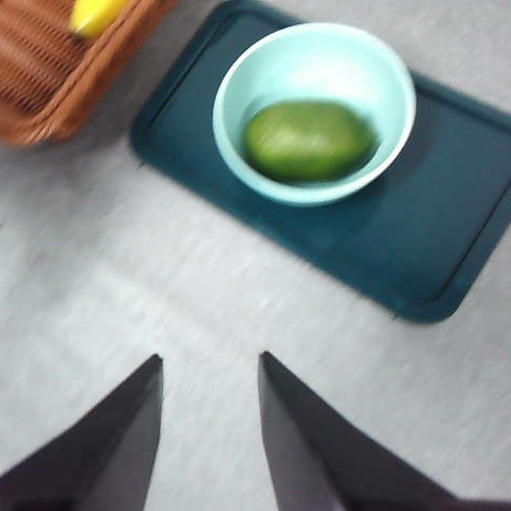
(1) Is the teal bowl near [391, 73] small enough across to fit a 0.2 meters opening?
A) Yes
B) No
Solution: A
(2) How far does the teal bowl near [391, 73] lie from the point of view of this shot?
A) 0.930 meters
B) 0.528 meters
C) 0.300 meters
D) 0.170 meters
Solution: C
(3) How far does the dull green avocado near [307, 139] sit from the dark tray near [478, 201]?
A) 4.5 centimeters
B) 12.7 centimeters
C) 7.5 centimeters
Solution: B
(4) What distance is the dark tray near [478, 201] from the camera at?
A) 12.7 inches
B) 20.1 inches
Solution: A
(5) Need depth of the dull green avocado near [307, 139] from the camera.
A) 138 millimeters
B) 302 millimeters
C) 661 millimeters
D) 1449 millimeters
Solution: B
